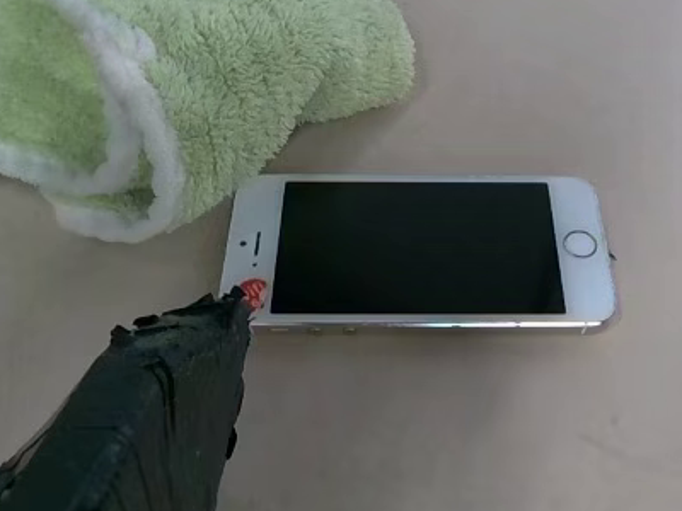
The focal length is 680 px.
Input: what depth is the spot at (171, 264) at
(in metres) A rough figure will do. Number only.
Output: 0.22
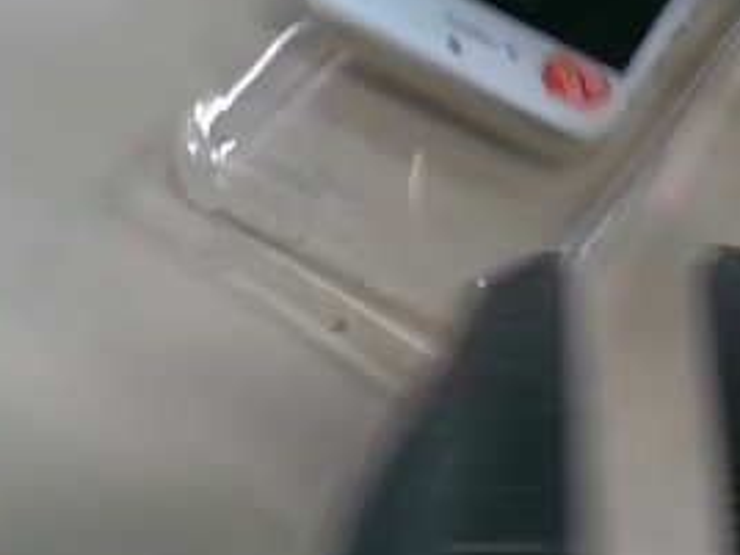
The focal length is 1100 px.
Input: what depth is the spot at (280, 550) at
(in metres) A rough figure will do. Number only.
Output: 0.12
